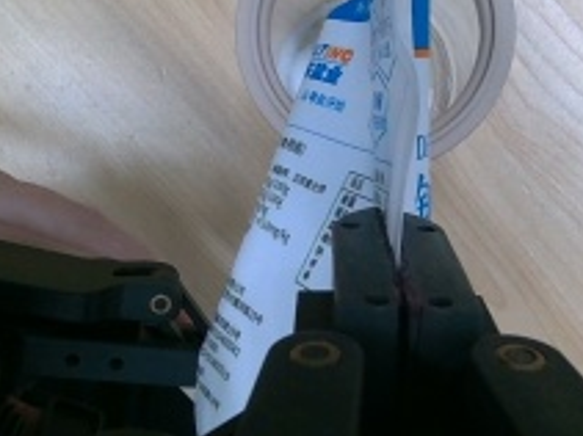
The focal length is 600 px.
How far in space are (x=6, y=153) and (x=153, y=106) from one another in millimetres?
70

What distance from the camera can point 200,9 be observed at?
0.267 meters

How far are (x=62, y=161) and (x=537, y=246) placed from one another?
8.50 inches

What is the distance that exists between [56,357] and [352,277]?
7.2 cm

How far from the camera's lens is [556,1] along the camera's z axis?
0.252 m

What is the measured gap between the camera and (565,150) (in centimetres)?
25.6

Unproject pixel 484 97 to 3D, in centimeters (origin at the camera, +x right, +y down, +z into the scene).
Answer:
(5.5, -3.4, 16.9)

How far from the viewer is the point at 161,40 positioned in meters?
0.269

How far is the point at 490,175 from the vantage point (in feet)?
0.853

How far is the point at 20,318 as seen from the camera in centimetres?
12.7

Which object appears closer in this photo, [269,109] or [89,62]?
[269,109]

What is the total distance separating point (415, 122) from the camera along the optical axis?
0.362 feet

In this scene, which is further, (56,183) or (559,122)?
(56,183)

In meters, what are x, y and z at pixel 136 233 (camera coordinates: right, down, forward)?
(-0.069, 0.007, 0.277)

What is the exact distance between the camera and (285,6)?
0.263 m

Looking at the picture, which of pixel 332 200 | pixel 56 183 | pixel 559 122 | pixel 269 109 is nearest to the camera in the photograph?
pixel 332 200

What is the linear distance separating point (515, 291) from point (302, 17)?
0.153 m

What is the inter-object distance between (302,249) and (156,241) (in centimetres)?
14.9

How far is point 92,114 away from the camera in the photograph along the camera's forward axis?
0.275 meters

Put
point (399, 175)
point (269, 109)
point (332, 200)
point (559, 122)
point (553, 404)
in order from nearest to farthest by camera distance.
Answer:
point (553, 404) → point (399, 175) → point (332, 200) → point (269, 109) → point (559, 122)

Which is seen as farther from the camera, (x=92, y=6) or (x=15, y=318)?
(x=92, y=6)

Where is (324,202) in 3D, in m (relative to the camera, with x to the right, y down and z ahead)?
(0.008, -0.003, 0.141)

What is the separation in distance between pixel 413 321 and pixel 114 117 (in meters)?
0.223
